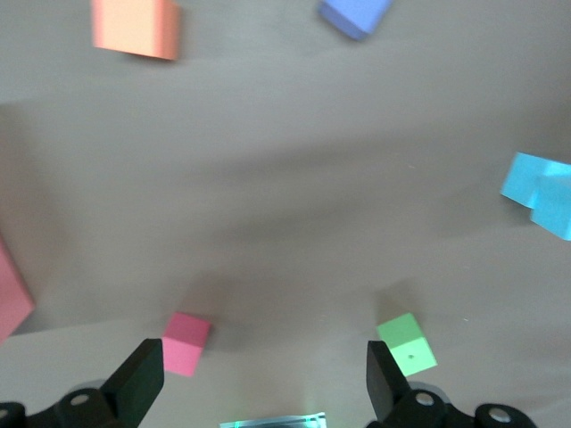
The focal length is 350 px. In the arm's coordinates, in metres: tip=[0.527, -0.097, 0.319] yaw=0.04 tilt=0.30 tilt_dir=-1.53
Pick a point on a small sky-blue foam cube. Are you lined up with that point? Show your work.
Small sky-blue foam cube: at (520, 187)
Spot straight below the gripper: (279, 172)
Error right in the image: about 0.314 m
Error up in the image: about -0.021 m
Image right, in the arm's axes = (cos(yaw), sin(yaw)) = (cos(0.04), sin(0.04)) = (0.999, 0.040)
Image up, in the arm's axes = (-sin(yaw), cos(yaw)) = (-0.040, 0.999)
Move = error right * image right + error up * image up = 0.314 * (0.999, 0.040) + (-0.021) * (-0.040, 0.999) = (0.315, -0.008) m
Goal = tip + move = (0.527, -0.097) + (0.315, -0.008) = (0.842, -0.105) m
Distance to move = sqrt(0.315^2 + (-0.008)^2) = 0.315 m
Lined up (within 0.02 m)? 0.315 >= 0.02, so no
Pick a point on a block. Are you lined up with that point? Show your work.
Block: at (401, 333)
Spot straight below the gripper: (279, 172)
Error right in the image: about 0.178 m
Error up in the image: about -0.245 m
Image right, in the arm's axes = (cos(yaw), sin(yaw)) = (cos(0.04), sin(0.04)) = (0.999, 0.040)
Image up, in the arm's axes = (-sin(yaw), cos(yaw)) = (-0.040, 0.999)
Move = error right * image right + error up * image up = 0.178 * (0.999, 0.040) + (-0.245) * (-0.040, 0.999) = (0.188, -0.238) m
Goal = tip + move = (0.527, -0.097) + (0.188, -0.238) = (0.715, -0.335) m
Distance to move = sqrt(0.188^2 + (-0.238)^2) = 0.303 m
Lined up (within 0.02 m)? 0.303 >= 0.02, so no
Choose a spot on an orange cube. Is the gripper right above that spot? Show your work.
Orange cube: at (141, 27)
Spot straight below the gripper: (279, 172)
Error right in the image: about -0.134 m
Error up in the image: about 0.171 m
Image right, in the arm's axes = (cos(yaw), sin(yaw)) = (cos(0.04), sin(0.04)) = (0.999, 0.040)
Image up, in the arm's axes = (-sin(yaw), cos(yaw)) = (-0.040, 0.999)
Move = error right * image right + error up * image up = -0.134 * (0.999, 0.040) + 0.171 * (-0.040, 0.999) = (-0.141, 0.165) m
Goal = tip + move = (0.527, -0.097) + (-0.141, 0.165) = (0.386, 0.068) m
Distance to move = sqrt((-0.141)^2 + 0.165^2) = 0.217 m
Lined up (within 0.02 m)? 0.217 >= 0.02, so no
